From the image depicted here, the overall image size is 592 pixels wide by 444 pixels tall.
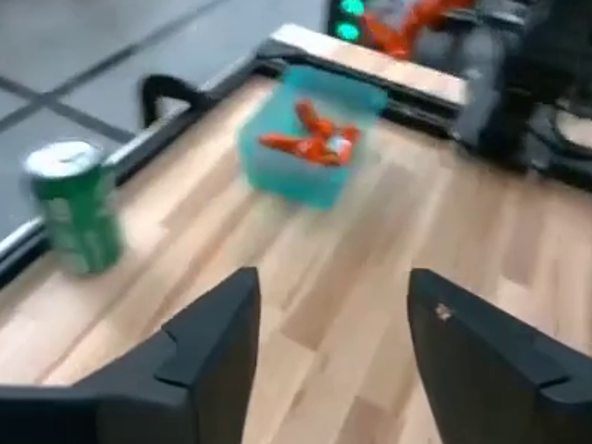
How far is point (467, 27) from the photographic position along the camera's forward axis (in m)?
2.539

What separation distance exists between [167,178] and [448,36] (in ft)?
8.001

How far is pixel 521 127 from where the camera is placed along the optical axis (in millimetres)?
607

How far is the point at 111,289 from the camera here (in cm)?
44.6

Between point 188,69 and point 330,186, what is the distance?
82.89 inches

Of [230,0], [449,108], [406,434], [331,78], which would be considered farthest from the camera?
[230,0]

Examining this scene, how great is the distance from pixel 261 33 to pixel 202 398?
2909 millimetres

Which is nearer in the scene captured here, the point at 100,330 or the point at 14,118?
the point at 100,330

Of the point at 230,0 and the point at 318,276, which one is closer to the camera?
the point at 318,276

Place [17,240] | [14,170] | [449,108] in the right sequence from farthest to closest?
[14,170] → [449,108] → [17,240]

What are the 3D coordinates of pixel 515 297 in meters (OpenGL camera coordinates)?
(0.222, -0.076, -0.489)

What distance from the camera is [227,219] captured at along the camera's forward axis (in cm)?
52.3

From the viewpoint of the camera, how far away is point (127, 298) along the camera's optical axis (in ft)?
1.449

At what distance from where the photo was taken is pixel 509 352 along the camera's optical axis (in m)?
0.069

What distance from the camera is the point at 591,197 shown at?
2.008ft

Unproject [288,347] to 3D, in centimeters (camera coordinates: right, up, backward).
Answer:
(-0.7, -11.0, -42.6)

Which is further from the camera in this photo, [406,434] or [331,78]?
[331,78]

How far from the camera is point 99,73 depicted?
2288 mm

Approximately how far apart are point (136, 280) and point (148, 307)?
1.29 inches

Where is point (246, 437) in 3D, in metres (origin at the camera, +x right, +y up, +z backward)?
(-0.037, -0.164, -0.370)

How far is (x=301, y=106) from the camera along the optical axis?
63.7 cm

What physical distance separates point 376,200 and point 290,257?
0.138 meters

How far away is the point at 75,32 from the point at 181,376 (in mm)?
2949
